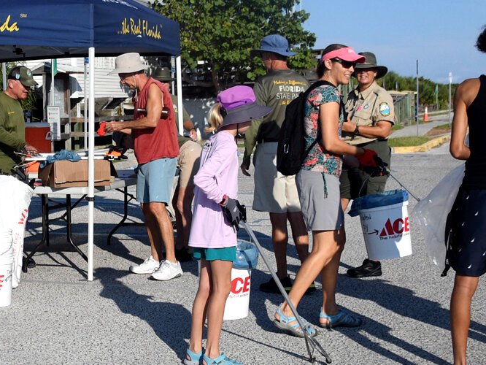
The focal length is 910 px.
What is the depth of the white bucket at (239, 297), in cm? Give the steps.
Edge pixels: (241, 269), (236, 320)
Actual size ≈ 32.0 cm
Size in the image = sqrt((241 - 236)^2 + (320 - 269)^2) = 51 px
Depth = focal length * actual size / size in the image = 910 * 32.0 / 51 = 571.0 cm
